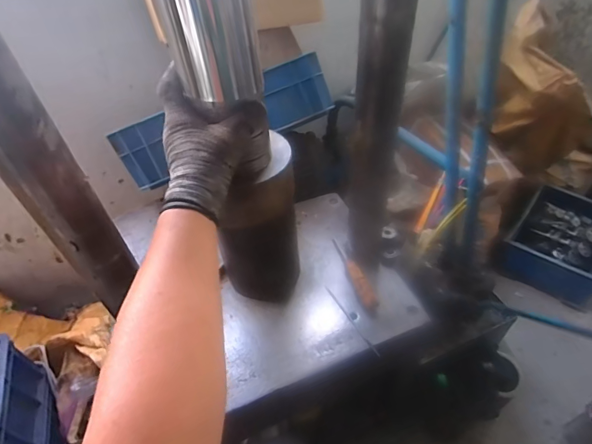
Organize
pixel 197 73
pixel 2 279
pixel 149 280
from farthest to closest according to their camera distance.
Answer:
1. pixel 2 279
2. pixel 197 73
3. pixel 149 280

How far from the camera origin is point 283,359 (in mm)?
558

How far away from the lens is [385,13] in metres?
0.42

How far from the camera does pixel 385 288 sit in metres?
0.64

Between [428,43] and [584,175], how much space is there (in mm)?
833

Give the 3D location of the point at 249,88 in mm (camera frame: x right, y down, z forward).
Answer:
(-49, -149, 434)

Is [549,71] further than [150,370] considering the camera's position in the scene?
Yes

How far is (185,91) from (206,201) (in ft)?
0.43

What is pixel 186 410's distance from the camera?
242 mm

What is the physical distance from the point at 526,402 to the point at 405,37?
34.55 inches

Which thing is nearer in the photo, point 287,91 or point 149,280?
point 149,280

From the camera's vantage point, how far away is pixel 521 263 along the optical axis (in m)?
1.09

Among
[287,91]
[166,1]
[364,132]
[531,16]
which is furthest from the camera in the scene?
[531,16]

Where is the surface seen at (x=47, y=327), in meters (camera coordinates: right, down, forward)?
(-0.645, 0.282, 1.019)

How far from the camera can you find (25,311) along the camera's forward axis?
1018 millimetres

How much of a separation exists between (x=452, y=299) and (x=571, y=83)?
65.7cm

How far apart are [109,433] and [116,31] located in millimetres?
894

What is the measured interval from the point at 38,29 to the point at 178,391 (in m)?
0.86

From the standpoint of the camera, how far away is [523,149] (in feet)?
3.76

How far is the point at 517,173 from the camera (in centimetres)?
105.7

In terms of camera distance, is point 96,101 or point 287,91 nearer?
point 287,91

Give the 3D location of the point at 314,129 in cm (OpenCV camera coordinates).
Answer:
(5.6, -24.6, 100.1)

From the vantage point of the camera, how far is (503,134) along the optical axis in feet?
3.81
